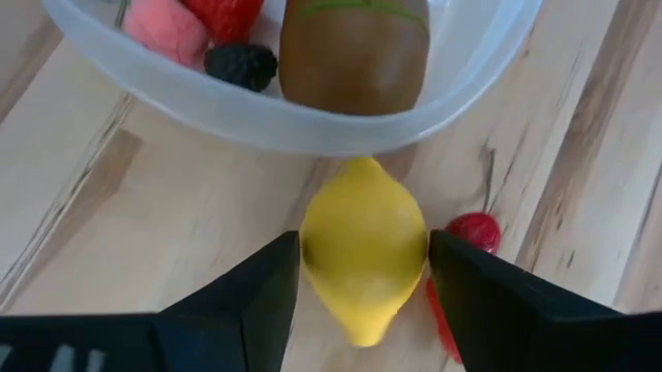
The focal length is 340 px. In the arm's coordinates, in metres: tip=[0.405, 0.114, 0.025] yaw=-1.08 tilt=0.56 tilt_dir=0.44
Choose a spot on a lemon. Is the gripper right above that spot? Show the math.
Lemon: pixel (364, 248)
Where the gripper would land: (369, 245)
Error right in the image ≈ -0.003 m
Error up in the image ≈ -0.002 m
Image right, in the arm's axes = (cos(yaw), sin(yaw)) = (cos(-1.08), sin(-1.08)) = (0.471, -0.882)
Image up, in the arm's axes = (-sin(yaw), cos(yaw)) = (0.882, 0.471)
Move = error right * image right + error up * image up = -0.003 * (0.471, -0.882) + (-0.002) * (0.882, 0.471) = (-0.003, 0.002) m
Goal = tip + move = (0.405, 0.114) + (-0.003, 0.002) = (0.402, 0.116) m
Length of the move = sqrt((-0.003)^2 + 0.002^2) = 0.004 m
Lined up (within 0.02 m)? 0.004 < 0.02, so yes
